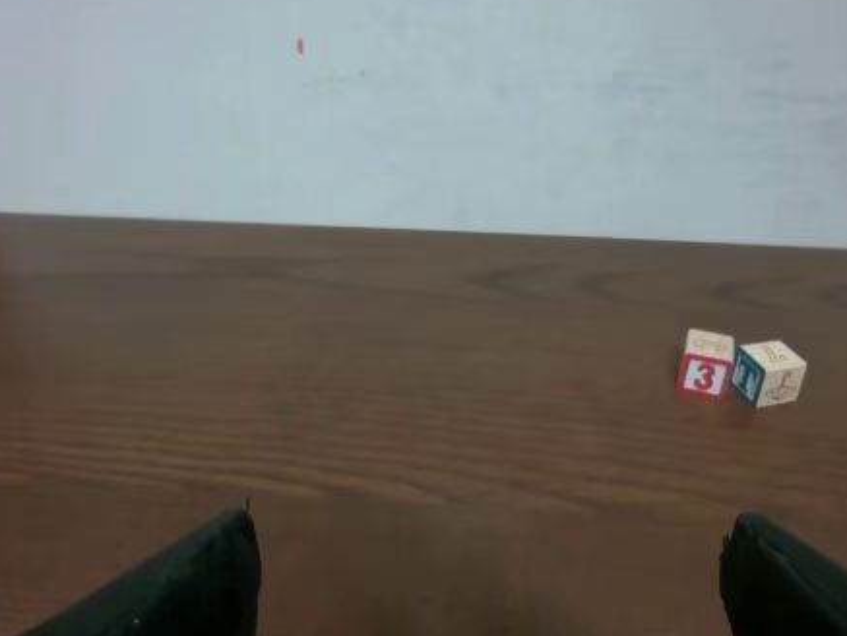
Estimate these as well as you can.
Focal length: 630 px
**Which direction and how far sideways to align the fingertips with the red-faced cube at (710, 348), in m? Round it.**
Right 0.14 m

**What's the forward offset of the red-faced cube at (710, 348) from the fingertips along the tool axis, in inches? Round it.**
11 in

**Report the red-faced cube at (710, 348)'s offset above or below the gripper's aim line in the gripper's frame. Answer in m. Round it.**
Down 0.12 m

